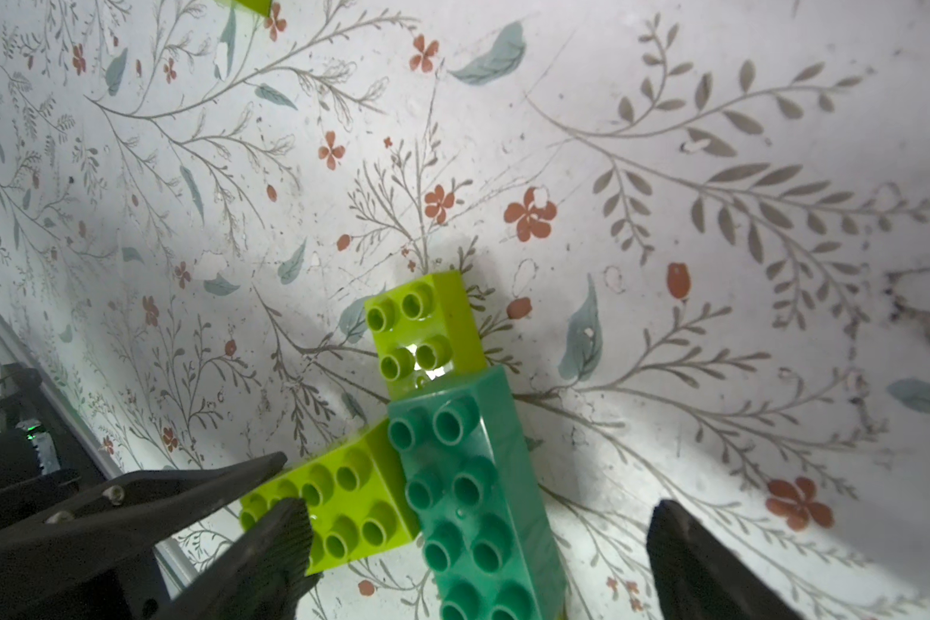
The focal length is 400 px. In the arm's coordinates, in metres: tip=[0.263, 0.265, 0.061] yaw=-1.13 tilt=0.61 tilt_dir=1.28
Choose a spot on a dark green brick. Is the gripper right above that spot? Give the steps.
Dark green brick: at (475, 505)
Spot straight below the gripper: (505, 496)
Error right in the image ≈ -0.008 m
Error up in the image ≈ -0.002 m
Image right, in the arm's axes = (cos(yaw), sin(yaw)) = (cos(-1.13), sin(-1.13)) = (0.427, -0.904)
Image up, in the arm's axes = (-sin(yaw), cos(yaw)) = (0.904, 0.427)
Move = error right · image right + error up · image up = -0.008 · (0.427, -0.904) + (-0.002) · (0.904, 0.427) = (-0.005, 0.006) m
Goal = tip + move = (0.263, 0.265) + (-0.005, 0.006) = (0.258, 0.271) m
Distance to move = √((-0.005)² + 0.006²) = 0.008 m
Lined up (within 0.02 m)? 0.008 < 0.02, so yes
